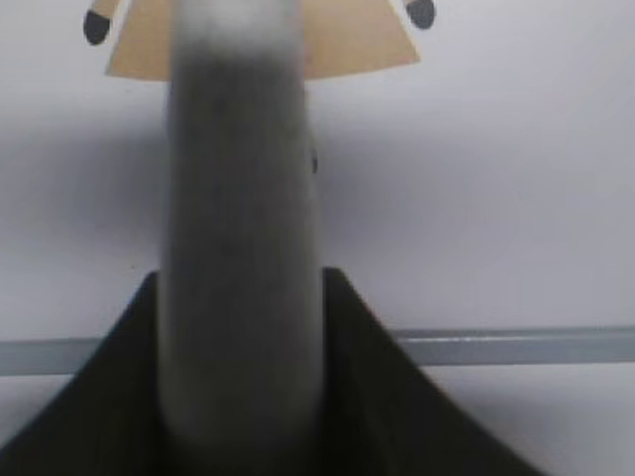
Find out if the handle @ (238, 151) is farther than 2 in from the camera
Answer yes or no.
Yes

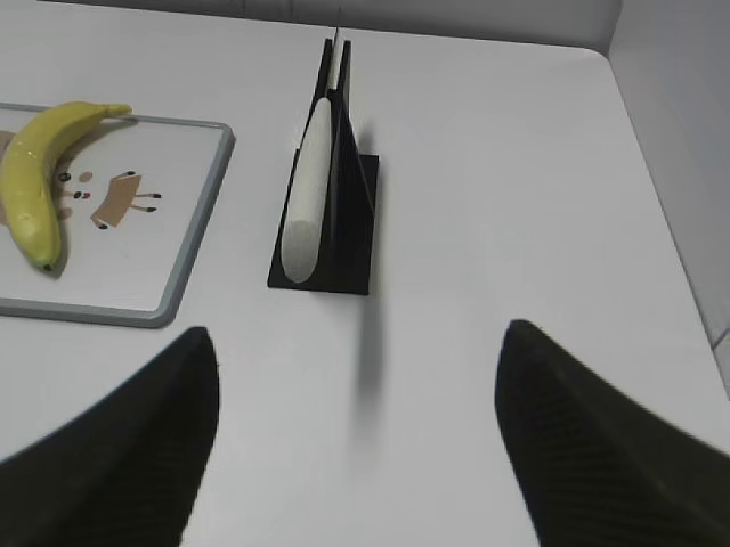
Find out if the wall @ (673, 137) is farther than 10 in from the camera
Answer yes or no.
Yes

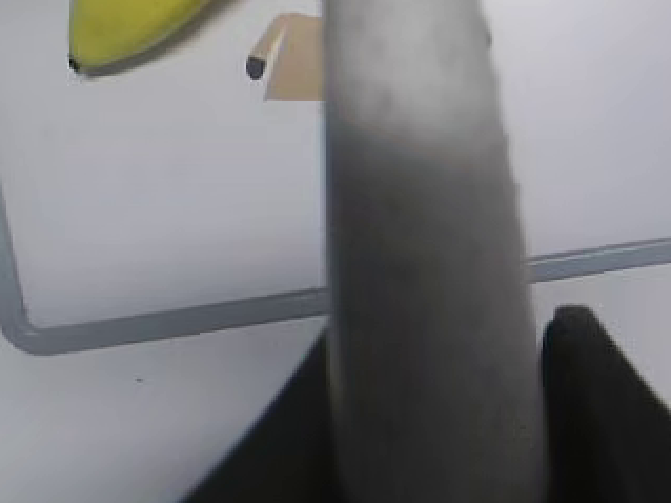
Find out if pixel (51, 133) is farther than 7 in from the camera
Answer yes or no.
Yes

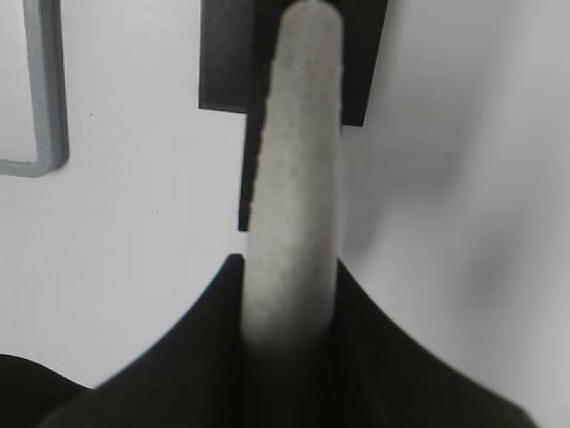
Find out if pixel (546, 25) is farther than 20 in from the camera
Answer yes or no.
No

